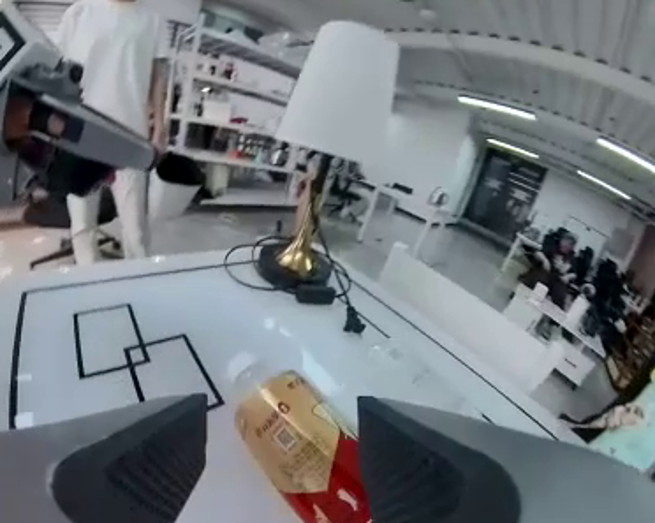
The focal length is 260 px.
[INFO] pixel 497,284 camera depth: 3938 millimeters.
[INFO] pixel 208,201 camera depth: 2654 millimeters.
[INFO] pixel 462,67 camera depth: 3526 millimeters.
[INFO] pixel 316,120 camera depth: 312 millimeters.
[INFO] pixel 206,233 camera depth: 2365 millimeters.
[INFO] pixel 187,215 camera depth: 2608 millimeters.
